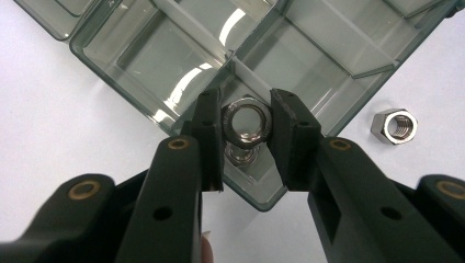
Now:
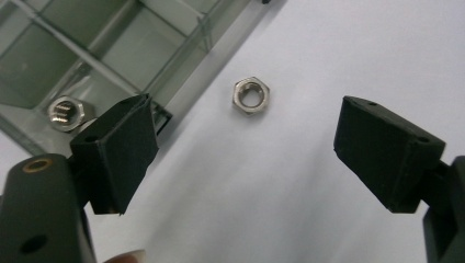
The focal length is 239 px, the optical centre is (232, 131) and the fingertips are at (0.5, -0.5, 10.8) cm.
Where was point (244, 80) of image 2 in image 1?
[396, 112]
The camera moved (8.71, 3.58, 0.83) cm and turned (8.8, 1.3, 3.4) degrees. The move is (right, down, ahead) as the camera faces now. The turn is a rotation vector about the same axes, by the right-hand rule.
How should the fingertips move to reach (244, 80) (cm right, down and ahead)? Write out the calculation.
In image 1: (396, 112)
Lens distortion: small
Corrected for the turn = (396, 112) rotated by (-8.8, -1.3, -3.4) degrees = (387, 139)
Shift in x = 387 − 244 = 143 px
Pixels from centre = 387 − 232 = 155 px
Depth = (focal length × move right − pixels from centre × move ahead) ÷ shift = (239 × 8.71 − 155 × 0.83) ÷ 143 = (2081.69 − 128.65) ÷ 143 = 1953.04 ÷ 143 = 13.7 cm
Right of the camera = (x − centre x) × depth ÷ focal length = (244 − 232) × 13.7 ÷ 239 = 0.7 cm
Down from the camera = (y − centre y) × depth ÷ focal length = (80 − 131) × 13.7 ÷ 239 = -2.9 cm
Offset = (right, down, depth) − fingertips = (0.7, -2.9, 13.7) − (0.5, -0.5, 10.8) = (0.2, -2.4, 2.9) cm
If I closed now, would that point be between the fingertips? no
